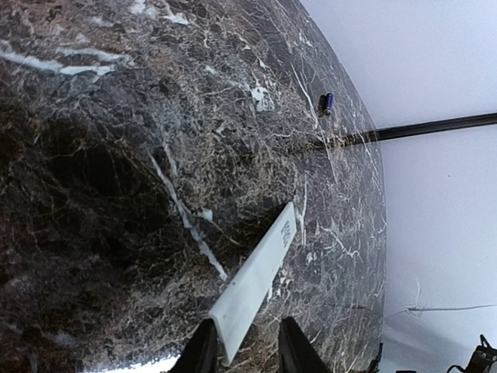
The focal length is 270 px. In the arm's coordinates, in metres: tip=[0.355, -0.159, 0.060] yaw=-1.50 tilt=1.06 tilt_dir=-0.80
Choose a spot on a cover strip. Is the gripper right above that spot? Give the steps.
Cover strip: at (256, 280)
Spot straight below the gripper: (230, 324)
Offset right in the image ≈ 0.032 m
Offset up in the image ≈ 0.014 m
Image right, in the arm's axes = (cos(yaw), sin(yaw)) = (cos(-1.50), sin(-1.50)) = (0.071, -0.997)
Image up, in the arm's axes = (-sin(yaw), cos(yaw)) = (0.997, 0.071)
Move = offset right * image right + offset up * image up = 0.032 * (0.071, -0.997) + 0.014 * (0.997, 0.071) = (0.016, -0.031) m
Goal = tip + move = (0.355, -0.159) + (0.016, -0.031) = (0.371, -0.190) m
Length of the move = sqrt(0.016^2 + (-0.031)^2) = 0.035 m
Lined up (within 0.02 m)? 0.035 >= 0.02, so no
